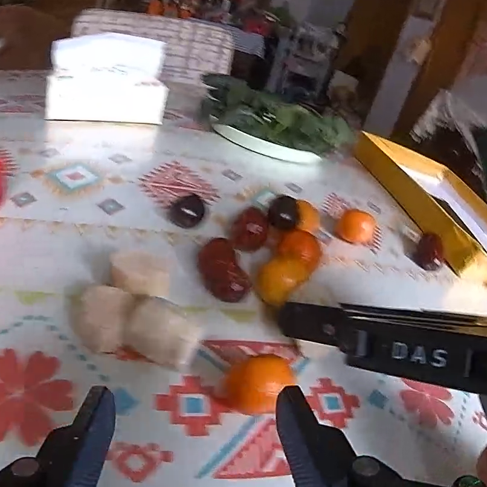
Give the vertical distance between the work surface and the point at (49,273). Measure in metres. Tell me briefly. Measured up from the work surface, the point at (49,273) is at 0.000 meters.
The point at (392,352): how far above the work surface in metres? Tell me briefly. The point at (392,352) is 0.078 meters above the work surface.
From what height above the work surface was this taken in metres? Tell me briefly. The lens's height over the work surface is 0.155 meters.
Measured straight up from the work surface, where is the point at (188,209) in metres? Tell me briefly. The point at (188,209) is 0.019 meters above the work surface.
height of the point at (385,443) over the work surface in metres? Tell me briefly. Relative to the work surface, the height of the point at (385,443) is 0.000 meters.
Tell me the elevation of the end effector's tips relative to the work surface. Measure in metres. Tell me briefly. The fingertips are 0.041 meters off the work surface.
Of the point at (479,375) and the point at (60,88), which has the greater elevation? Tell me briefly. The one that's higher is the point at (479,375).
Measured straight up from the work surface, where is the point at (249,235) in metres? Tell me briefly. Measured up from the work surface, the point at (249,235) is at 0.021 meters.
